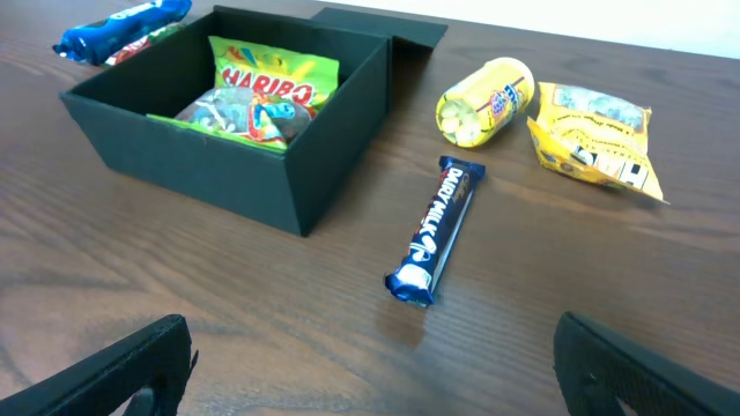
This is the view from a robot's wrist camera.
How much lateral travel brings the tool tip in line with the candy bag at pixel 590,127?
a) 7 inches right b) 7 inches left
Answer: a) 7 inches right
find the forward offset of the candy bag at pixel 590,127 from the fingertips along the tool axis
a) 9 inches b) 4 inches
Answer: a) 9 inches
